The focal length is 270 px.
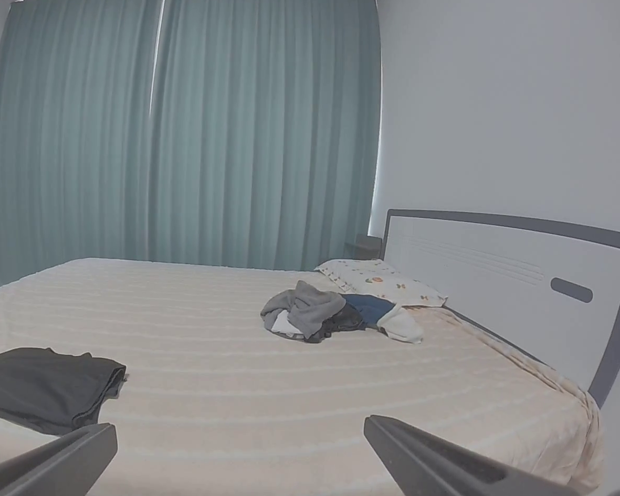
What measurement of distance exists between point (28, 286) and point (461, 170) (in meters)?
2.015

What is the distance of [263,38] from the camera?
179.9 cm

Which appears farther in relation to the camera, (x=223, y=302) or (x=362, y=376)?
(x=223, y=302)

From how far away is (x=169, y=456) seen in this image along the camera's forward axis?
0.910 ft

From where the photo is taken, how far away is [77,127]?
1515 mm

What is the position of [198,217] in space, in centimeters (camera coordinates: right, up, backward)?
(-78.8, 23.5, -185.2)

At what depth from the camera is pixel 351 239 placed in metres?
2.217

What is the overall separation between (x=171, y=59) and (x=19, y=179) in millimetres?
1586

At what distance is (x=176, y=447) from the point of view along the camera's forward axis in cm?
29.5

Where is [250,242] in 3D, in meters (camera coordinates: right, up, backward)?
(-0.427, 0.042, -1.969)

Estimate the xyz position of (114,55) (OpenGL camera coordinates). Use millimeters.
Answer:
(-1351, 1561, -1518)

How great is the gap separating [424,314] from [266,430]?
96.8 centimetres

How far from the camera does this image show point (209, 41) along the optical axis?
1.702 meters

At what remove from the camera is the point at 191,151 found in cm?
178.3

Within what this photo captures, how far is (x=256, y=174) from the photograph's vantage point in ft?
6.300

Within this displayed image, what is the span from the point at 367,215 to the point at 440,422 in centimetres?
182.0

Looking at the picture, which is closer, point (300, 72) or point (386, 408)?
point (386, 408)

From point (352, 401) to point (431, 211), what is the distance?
118.7cm

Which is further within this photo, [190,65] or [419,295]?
[190,65]

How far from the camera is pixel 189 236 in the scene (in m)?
1.851

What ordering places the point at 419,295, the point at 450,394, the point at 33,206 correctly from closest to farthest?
the point at 450,394 < the point at 419,295 < the point at 33,206

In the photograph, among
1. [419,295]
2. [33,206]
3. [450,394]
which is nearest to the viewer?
[450,394]

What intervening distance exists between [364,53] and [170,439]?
2566 millimetres
